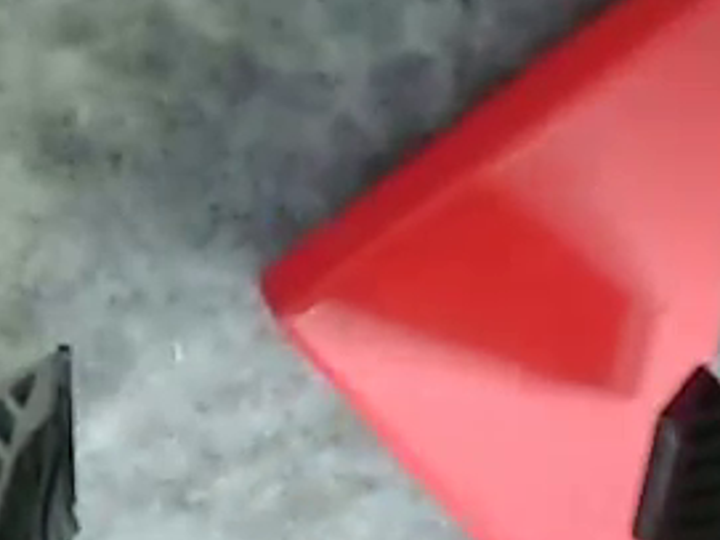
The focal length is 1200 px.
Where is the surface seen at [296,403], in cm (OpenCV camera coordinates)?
(-0.7, 1.5, 13.5)

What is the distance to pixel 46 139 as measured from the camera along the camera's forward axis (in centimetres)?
11.2

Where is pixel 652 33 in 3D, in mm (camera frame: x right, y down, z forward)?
(28, -23, 120)

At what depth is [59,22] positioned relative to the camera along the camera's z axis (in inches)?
4.23

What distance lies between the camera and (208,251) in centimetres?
12.3

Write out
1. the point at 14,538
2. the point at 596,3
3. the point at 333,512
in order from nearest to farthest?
the point at 14,538 < the point at 596,3 < the point at 333,512

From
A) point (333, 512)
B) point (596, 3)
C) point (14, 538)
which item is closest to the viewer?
point (14, 538)

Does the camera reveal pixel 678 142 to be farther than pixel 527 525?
No

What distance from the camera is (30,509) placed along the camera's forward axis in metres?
0.102

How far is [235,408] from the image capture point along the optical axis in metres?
0.133

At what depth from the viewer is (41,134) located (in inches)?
4.39

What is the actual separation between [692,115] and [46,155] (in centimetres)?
6.5

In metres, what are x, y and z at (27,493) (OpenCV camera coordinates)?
(-0.029, 0.020, 0.103)

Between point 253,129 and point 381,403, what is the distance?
34 millimetres

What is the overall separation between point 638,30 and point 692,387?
35 millimetres

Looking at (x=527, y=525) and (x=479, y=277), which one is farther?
(x=527, y=525)

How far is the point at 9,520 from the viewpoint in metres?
0.099

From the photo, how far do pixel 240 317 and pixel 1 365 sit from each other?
0.026 metres

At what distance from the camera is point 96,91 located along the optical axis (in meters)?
0.111

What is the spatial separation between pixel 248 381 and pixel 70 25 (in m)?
0.045

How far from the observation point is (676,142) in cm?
12.7

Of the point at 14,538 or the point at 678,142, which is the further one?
the point at 678,142

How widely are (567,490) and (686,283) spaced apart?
2.9 centimetres
